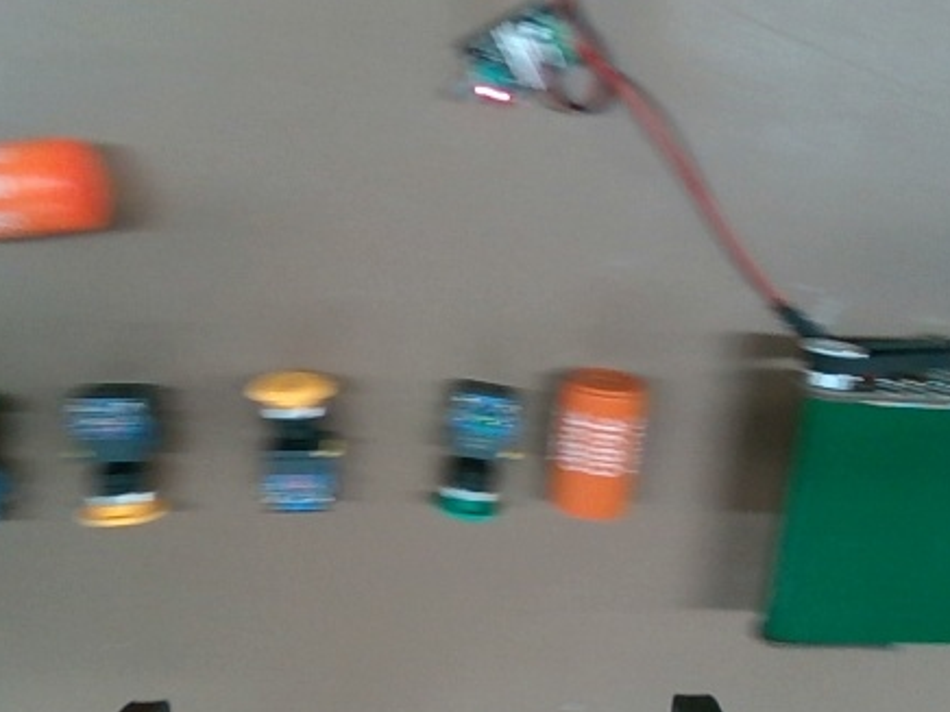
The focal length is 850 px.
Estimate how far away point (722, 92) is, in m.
0.46
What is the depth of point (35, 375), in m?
0.49
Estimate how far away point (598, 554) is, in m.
0.55
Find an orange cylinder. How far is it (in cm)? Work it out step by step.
Pixel: (602, 403)
Edges: (586, 516), (606, 370)
Size in the image = √((606 - 586)² + (516 - 370)²) = 147 px
Physical size ≈ 8.5 cm
Depth = focal length × physical size / size in the image = 850 × 8.5 / 147 = 49.1 cm
